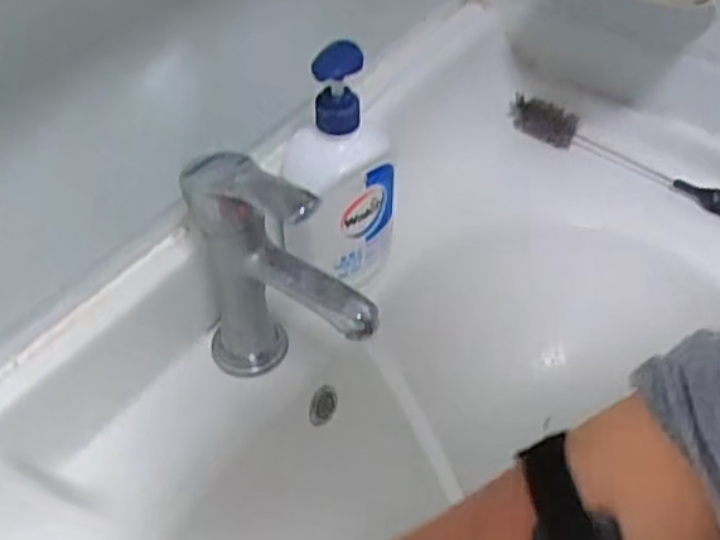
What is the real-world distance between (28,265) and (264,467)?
590 mm

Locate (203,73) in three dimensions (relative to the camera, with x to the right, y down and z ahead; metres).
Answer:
(-0.178, -0.223, 0.878)

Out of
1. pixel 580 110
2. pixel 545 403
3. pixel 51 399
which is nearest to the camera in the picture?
pixel 51 399

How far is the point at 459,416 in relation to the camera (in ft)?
2.14

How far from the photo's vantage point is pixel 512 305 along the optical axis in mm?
683

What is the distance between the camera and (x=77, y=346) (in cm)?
50.6

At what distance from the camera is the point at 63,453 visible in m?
0.50

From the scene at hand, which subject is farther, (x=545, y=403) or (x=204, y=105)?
(x=204, y=105)

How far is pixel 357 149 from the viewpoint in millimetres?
533

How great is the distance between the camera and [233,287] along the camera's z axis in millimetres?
541

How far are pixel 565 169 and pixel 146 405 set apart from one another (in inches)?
17.16

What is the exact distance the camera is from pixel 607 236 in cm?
68.6

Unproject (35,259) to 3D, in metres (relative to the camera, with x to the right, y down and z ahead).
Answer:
(-0.423, -0.014, 1.007)

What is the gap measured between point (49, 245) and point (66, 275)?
0.163 feet

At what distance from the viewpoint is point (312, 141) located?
0.55 meters

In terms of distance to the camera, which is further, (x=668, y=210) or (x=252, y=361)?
(x=668, y=210)

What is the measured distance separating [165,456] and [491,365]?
0.949ft

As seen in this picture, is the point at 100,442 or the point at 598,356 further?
the point at 598,356

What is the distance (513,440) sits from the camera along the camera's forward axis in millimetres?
662

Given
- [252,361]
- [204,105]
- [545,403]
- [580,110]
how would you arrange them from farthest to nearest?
[204,105]
[580,110]
[545,403]
[252,361]

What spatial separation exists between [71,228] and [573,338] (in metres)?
0.67

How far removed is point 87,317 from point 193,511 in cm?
15.8

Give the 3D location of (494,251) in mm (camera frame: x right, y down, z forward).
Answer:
(120, -16, 687)
